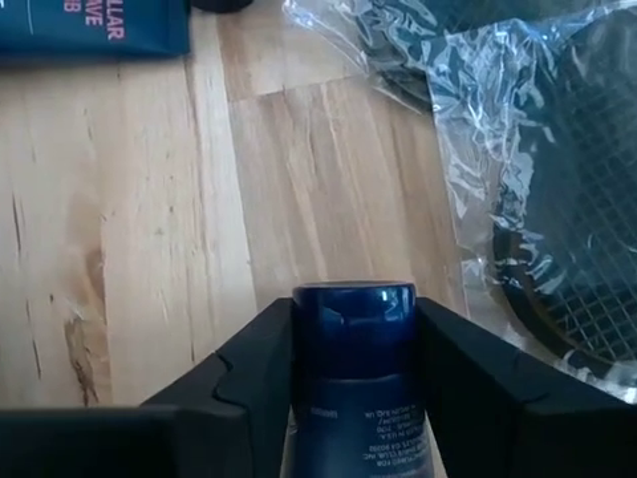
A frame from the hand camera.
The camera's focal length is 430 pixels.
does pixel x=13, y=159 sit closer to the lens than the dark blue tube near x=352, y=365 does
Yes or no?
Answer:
no
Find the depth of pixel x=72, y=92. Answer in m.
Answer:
Roughly 0.137 m.
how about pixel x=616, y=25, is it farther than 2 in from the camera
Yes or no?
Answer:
yes
